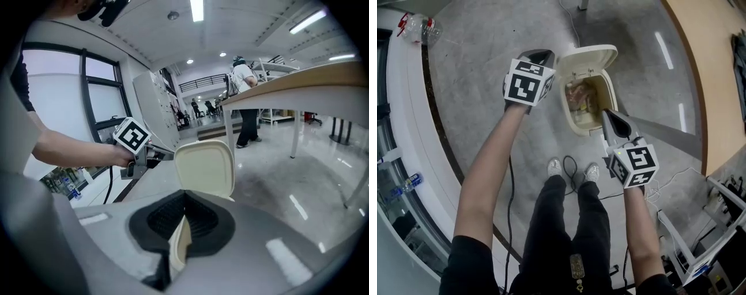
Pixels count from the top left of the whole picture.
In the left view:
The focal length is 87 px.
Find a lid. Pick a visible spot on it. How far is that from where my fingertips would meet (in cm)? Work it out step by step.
Where the fingertips would meet: pixel (179, 188), depth: about 10.7 cm
Lid: pixel (205, 167), depth: about 27.9 cm
Forward = object depth - fingertip depth = 27.9 - 10.7 = 17.2 cm
Right of the fingertips: about 7.3 cm
Down from the fingertips: about 1.3 cm
Straight-line distance = sqrt(forward^2 + right^2 + down^2) = sqrt(17.2^2 + 7.3^2 + 1.3^2) = 18.7 cm
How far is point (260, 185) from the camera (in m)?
0.616
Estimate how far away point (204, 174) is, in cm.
28.8
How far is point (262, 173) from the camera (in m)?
0.731
